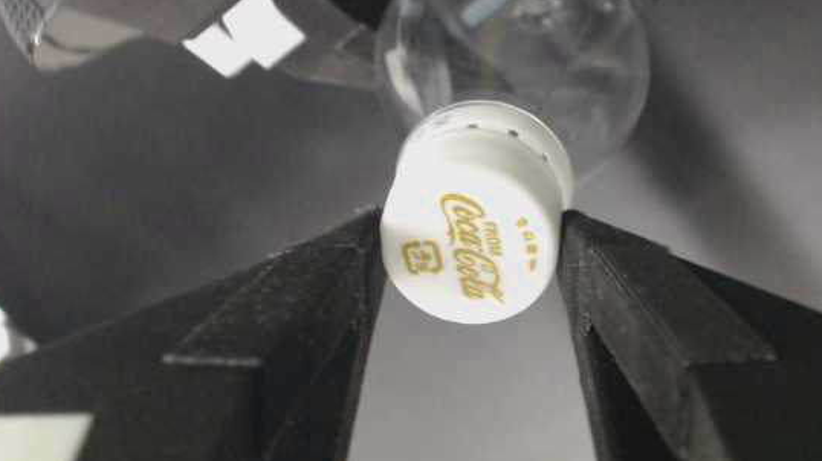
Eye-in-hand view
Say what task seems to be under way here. Gripping a bottle by its top
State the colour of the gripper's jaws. The gripper's jaws are black.
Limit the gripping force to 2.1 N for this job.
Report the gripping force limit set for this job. The gripping force limit is 2.1 N.
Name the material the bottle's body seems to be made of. Clear plastic
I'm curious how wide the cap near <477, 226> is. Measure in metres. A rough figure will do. 0.03 m
